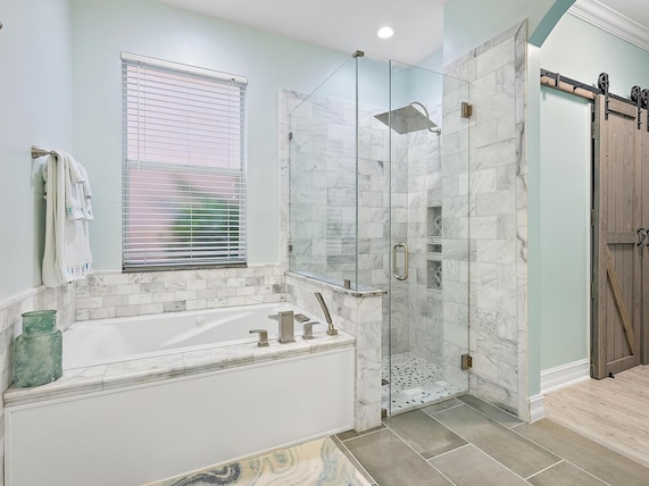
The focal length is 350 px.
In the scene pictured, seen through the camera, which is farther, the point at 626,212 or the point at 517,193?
the point at 626,212

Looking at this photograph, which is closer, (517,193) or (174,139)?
(517,193)

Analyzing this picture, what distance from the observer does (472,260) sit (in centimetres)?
246

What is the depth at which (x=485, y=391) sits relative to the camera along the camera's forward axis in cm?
237

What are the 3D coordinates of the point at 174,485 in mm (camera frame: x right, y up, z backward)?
(-666, -1078, -1551)

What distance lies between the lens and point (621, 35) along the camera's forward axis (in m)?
2.90

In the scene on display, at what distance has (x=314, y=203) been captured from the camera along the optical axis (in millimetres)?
2759

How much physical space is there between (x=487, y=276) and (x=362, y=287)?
0.90 metres

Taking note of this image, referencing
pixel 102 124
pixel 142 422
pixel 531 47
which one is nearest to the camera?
pixel 142 422

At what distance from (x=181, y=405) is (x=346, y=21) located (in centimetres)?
295

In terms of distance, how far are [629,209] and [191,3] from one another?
153 inches

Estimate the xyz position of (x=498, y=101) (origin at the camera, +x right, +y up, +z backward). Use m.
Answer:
(1.14, 0.92, -2.25)

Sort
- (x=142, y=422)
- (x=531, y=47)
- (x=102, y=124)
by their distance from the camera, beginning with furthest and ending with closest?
(x=102, y=124), (x=531, y=47), (x=142, y=422)

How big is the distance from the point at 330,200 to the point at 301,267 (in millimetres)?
656

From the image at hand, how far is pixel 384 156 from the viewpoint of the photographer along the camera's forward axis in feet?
7.66

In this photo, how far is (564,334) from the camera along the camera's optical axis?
2.59 meters

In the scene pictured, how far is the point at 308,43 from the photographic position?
10.4 feet

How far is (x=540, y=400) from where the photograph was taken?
83.7 inches

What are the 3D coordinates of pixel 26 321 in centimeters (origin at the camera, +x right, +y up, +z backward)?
(-124, -33, -146)

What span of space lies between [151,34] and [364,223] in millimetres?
2152

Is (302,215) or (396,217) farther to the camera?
(302,215)

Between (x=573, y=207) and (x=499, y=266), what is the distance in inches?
37.3

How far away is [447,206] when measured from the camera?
2.57 meters
